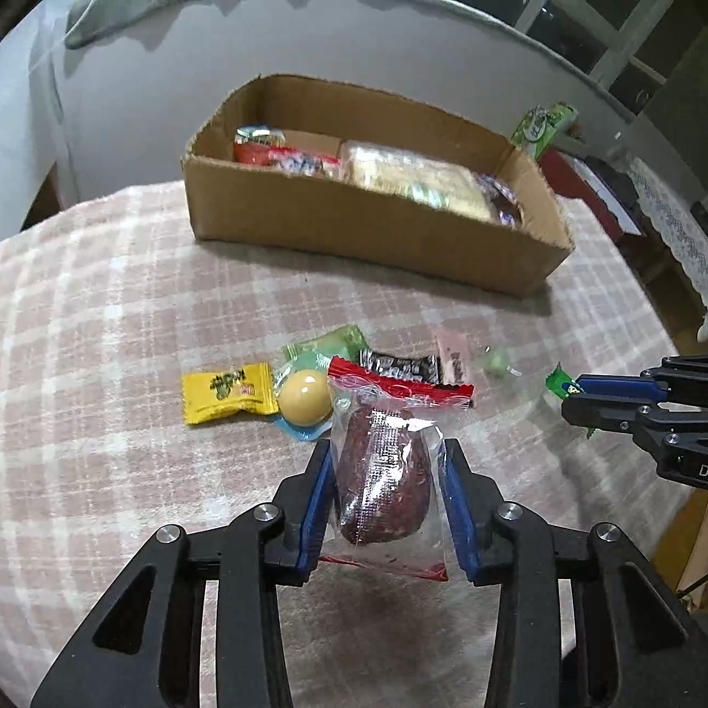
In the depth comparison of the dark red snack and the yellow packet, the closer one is the dark red snack.
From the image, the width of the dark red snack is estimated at 3.1 cm.
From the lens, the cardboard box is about 15.5 cm away.
